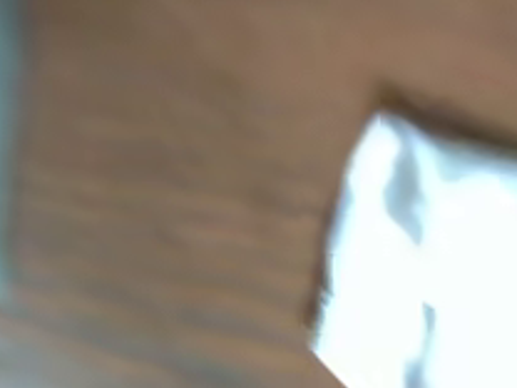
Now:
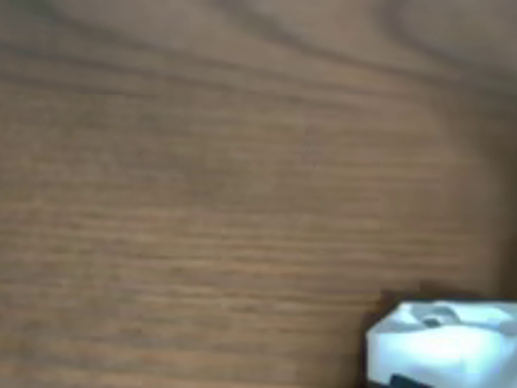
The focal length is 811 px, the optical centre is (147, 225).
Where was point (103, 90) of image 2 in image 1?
out of view
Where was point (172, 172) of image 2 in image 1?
out of view
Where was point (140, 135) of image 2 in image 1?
out of view
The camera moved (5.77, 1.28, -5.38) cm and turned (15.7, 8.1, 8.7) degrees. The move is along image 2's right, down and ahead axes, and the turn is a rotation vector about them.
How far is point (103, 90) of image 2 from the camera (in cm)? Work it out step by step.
Match in image 1: out of view, so can't triangulate
Estimated depth ≈ 38.8 cm
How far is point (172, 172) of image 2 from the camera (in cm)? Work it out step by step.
Match in image 1: out of view, so can't triangulate
Estimated depth ≈ 38.6 cm
